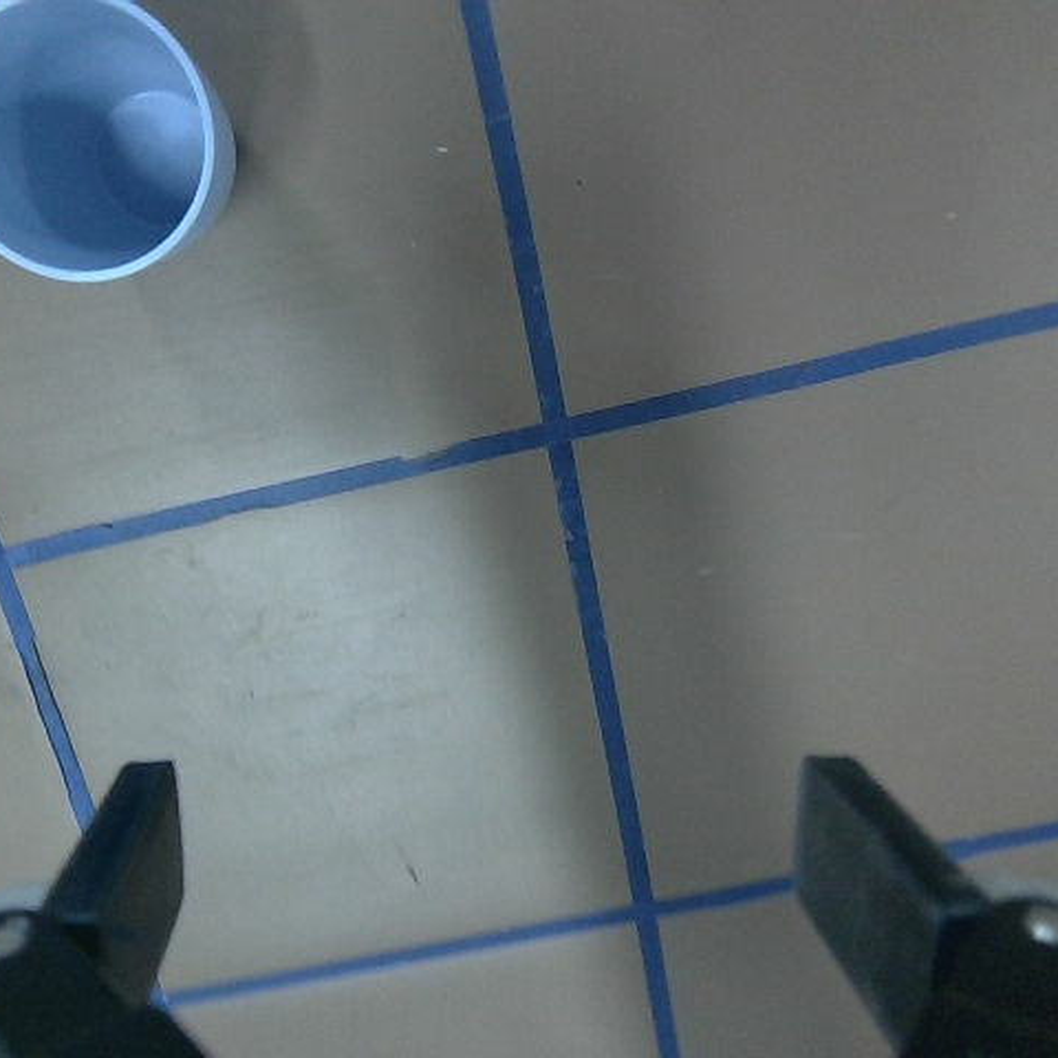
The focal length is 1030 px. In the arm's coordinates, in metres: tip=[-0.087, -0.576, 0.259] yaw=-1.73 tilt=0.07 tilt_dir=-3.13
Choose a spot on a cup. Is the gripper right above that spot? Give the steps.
Cup: pixel (78, 126)
Where the gripper would land: (447, 443)
Error right in the picture ≈ -0.128 m
Error up in the picture ≈ 0.119 m
Picture right, in the arm's axes = (cos(yaw), sin(yaw)) = (cos(-1.73), sin(-1.73)) = (-0.159, -0.987)
Picture up, in the arm's axes = (-sin(yaw), cos(yaw)) = (0.987, -0.159)
Move = error right · picture right + error up · picture up = -0.128 · (-0.159, -0.987) + 0.119 · (0.987, -0.159) = (0.138, 0.107) m
New position = tip + move = (-0.087, -0.576) + (0.138, 0.107) = (0.051, -0.469) m
Distance to move = √(0.138² + 0.107²) = 0.175 m
Lined up (within 0.02 m)? 0.175 ≥ 0.02, so no
